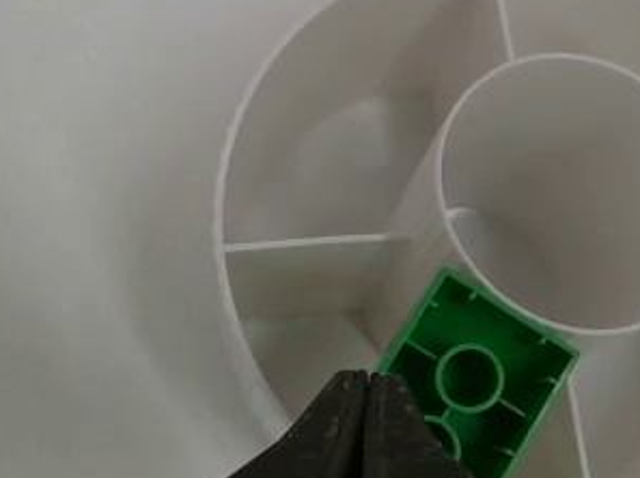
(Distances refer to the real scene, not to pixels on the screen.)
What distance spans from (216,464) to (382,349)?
6.2 centimetres

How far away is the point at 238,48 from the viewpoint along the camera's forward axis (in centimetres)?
30.4

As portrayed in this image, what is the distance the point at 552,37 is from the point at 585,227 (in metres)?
0.06

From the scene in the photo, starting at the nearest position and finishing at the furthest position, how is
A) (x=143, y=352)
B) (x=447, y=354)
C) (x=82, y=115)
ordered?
1. (x=447, y=354)
2. (x=143, y=352)
3. (x=82, y=115)

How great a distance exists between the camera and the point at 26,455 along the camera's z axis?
0.834 ft

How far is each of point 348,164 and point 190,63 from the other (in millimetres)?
66

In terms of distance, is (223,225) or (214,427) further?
(214,427)

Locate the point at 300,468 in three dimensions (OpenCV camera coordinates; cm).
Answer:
(-0.2, 2.7, 9.8)

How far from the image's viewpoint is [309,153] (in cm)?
28.8

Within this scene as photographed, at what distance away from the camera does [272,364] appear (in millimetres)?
268

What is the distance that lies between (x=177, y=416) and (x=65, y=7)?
0.479ft

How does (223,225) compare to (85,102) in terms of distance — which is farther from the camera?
(85,102)

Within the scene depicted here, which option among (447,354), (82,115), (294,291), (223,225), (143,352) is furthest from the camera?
(82,115)

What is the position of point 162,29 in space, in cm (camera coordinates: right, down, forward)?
(-5.4, -7.2, 30.3)

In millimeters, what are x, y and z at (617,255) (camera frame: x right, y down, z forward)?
(81, 4, 224)

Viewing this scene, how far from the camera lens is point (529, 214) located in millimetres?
267

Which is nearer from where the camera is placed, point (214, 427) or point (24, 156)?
point (214, 427)

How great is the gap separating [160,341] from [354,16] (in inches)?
4.60

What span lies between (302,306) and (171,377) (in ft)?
0.15

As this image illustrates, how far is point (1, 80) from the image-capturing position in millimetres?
291

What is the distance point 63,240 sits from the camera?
10.86 inches

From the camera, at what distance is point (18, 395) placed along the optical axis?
259mm

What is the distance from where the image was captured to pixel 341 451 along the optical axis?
0.350ft
